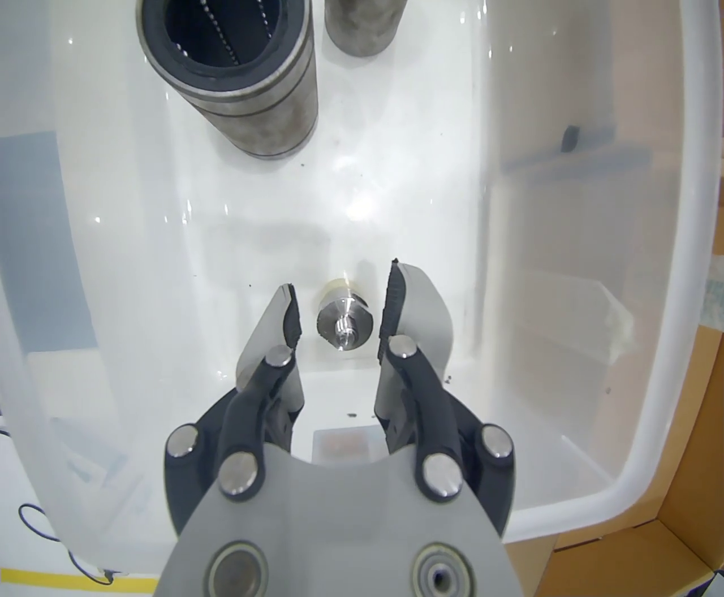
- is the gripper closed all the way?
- no, its fingers are apart.
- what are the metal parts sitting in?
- they're in a white, translucent plastic bin.
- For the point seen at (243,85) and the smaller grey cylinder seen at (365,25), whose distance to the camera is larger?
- The smaller grey cylinder.
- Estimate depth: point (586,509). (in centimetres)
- 8.8 centimeters.
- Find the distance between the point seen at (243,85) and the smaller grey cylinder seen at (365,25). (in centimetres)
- 7.7 centimeters.
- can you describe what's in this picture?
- a two-fingered gripper is reaching down around a small shiny metal part, with bigger metal cylinders further away.
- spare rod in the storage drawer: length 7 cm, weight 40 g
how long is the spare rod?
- the spare rod is 7 cm long.
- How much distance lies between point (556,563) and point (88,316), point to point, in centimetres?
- 43.2 centimeters.
